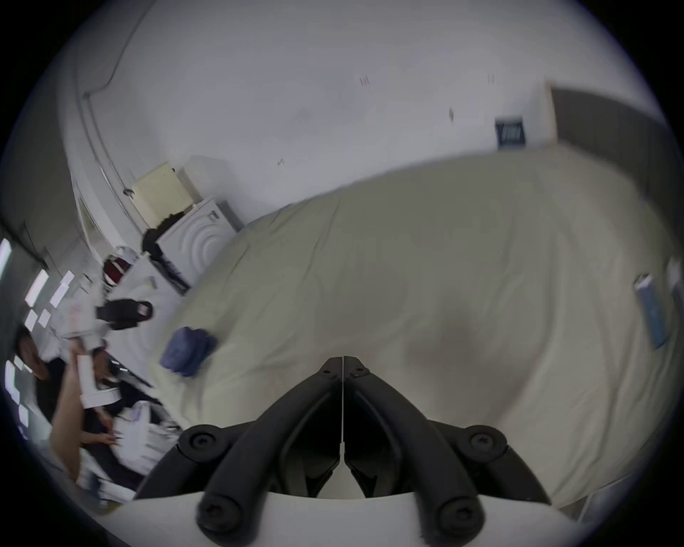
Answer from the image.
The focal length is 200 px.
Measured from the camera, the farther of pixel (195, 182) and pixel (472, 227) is pixel (195, 182).
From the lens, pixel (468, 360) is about 21.4 centimeters away.
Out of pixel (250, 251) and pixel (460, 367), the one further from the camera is pixel (250, 251).
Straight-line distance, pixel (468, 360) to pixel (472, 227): 28.5 centimeters.
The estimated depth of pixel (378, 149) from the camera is 90.9 centimeters.
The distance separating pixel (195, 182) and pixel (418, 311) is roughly 187.4 centimeters.
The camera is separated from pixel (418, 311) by 30.0 centimeters.
